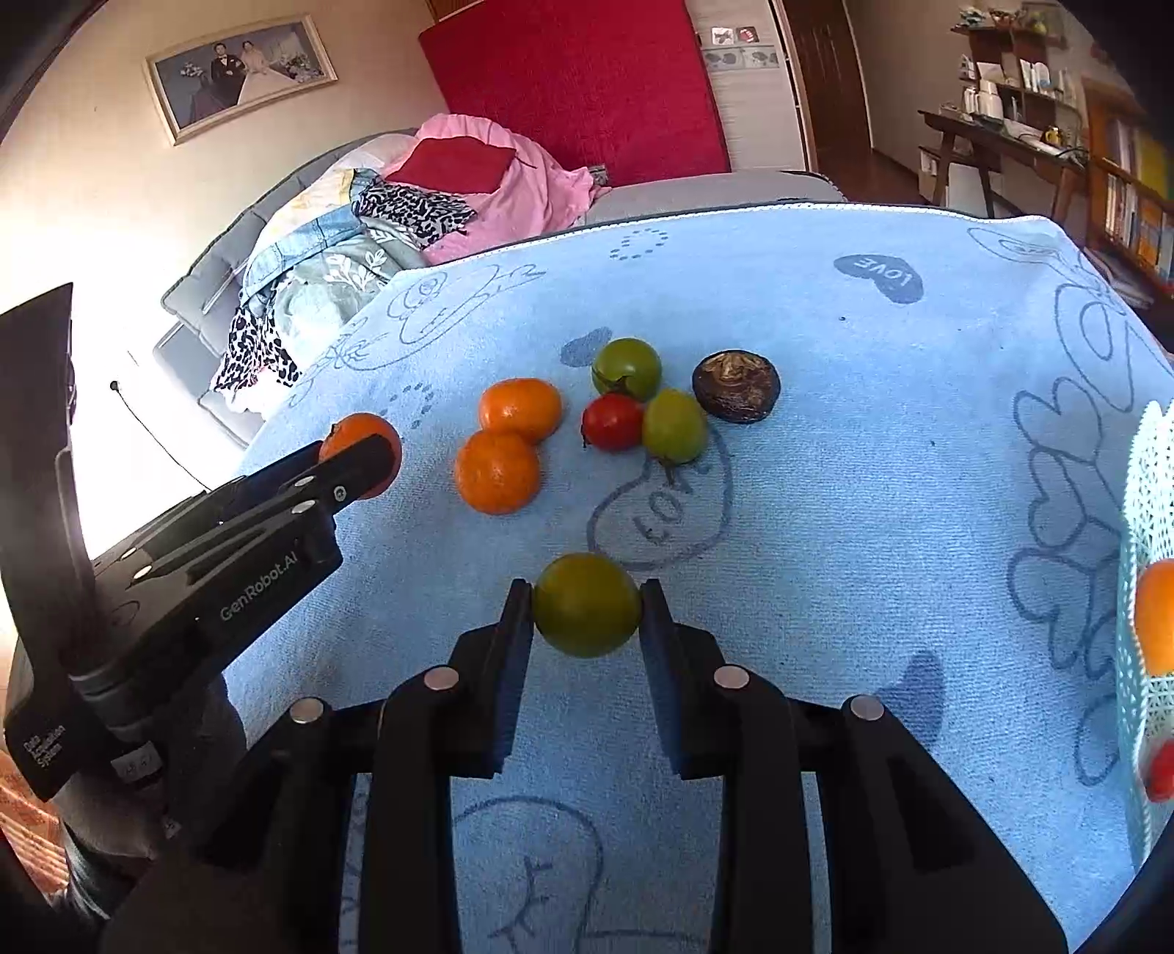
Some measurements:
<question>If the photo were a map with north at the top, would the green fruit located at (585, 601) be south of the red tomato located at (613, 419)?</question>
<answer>yes</answer>
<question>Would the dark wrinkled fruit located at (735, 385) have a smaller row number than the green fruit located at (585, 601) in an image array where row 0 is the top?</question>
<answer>yes</answer>
